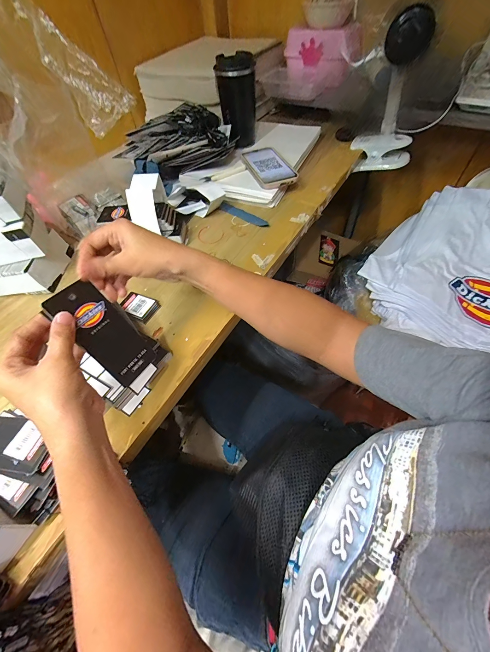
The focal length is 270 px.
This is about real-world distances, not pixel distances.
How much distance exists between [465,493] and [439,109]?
2.519ft

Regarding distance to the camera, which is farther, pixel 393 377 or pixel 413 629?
pixel 393 377

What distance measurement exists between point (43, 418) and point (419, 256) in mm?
843

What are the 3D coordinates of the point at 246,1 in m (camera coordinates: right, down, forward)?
(0.005, -0.987, 0.815)

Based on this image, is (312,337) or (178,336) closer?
(312,337)

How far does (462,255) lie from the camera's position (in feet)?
2.386

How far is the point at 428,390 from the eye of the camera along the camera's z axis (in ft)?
0.769

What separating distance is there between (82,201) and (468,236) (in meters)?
0.937

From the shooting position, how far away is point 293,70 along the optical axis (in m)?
0.741

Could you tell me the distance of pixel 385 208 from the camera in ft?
3.138

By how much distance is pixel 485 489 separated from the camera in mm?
173

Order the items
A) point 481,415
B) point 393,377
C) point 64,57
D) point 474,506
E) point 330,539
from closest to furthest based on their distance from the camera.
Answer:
point 474,506, point 481,415, point 330,539, point 393,377, point 64,57

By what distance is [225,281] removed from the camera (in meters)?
0.295

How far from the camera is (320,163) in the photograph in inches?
26.71

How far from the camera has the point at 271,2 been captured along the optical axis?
79.1 centimetres

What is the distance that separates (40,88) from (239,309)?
38.5 centimetres

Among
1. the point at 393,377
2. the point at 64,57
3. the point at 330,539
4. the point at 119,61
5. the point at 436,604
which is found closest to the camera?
the point at 436,604

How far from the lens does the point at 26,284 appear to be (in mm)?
417

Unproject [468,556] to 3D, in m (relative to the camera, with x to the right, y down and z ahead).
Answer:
(0.125, 0.129, 0.150)

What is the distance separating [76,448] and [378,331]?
299 millimetres

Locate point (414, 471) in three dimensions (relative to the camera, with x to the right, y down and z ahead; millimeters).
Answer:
(132, 114, 209)

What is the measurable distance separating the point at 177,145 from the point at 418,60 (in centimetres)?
47.6

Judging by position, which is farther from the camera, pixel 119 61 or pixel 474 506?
pixel 119 61
